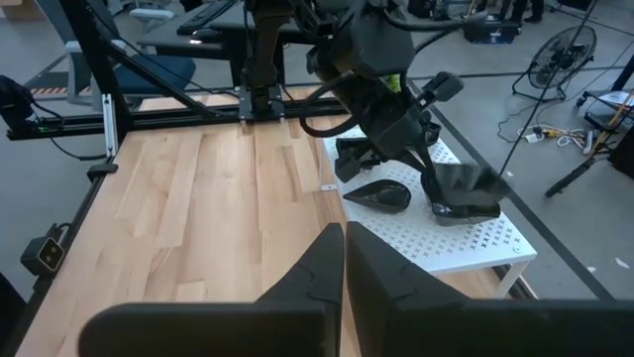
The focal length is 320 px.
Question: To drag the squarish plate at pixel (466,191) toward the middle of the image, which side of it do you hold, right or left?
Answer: Left

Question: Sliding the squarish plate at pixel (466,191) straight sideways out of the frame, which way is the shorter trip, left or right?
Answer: Right

